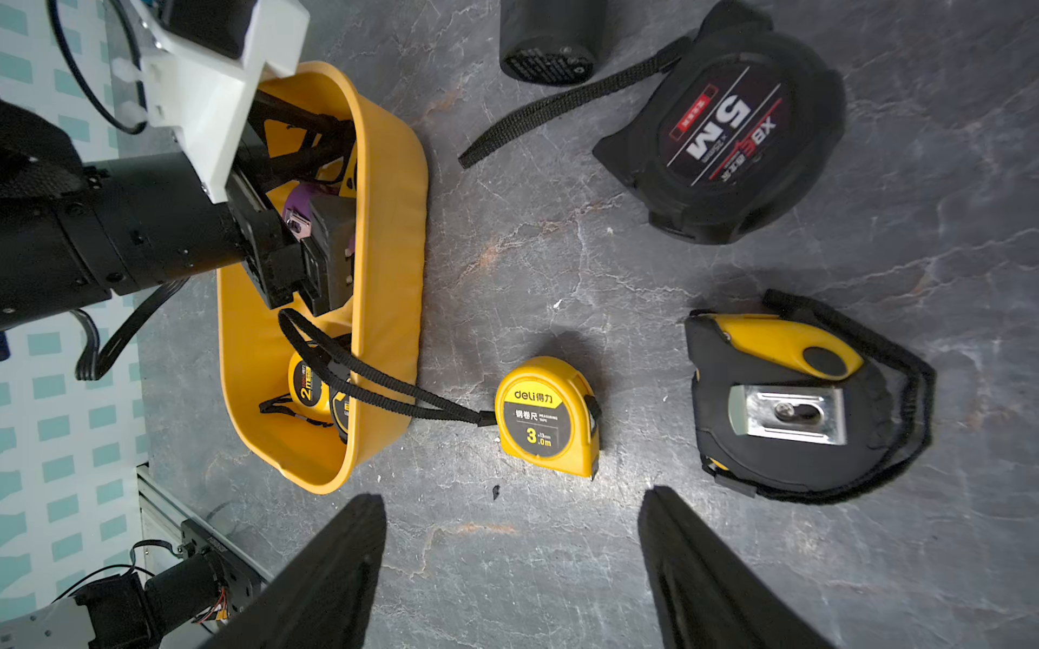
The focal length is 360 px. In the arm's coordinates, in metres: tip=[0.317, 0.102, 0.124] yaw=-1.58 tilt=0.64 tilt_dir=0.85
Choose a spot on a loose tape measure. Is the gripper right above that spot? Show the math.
Loose tape measure: at (548, 418)
Where the gripper would land: (621, 404)
Error right in the picture ≈ -0.030 m
Error up in the picture ≈ -0.004 m
Picture right, in the arm's axes = (cos(yaw), sin(yaw)) = (cos(-1.58), sin(-1.58)) = (-0.009, -1.000)
Picture up, in the arm's axes = (-sin(yaw), cos(yaw)) = (1.000, -0.009)
Move = error right × picture right + error up × picture up = -0.030 × (-0.009, -1.000) + (-0.004) × (1.000, -0.009) = (-0.004, 0.030) m
Target = tip + move = (0.317, 0.102) + (-0.004, 0.030) = (0.313, 0.132) m
Length of the move = √((-0.004)² + 0.030²) = 0.030 m
Lined up (within 0.02 m)? 0.030 ≥ 0.02, so no
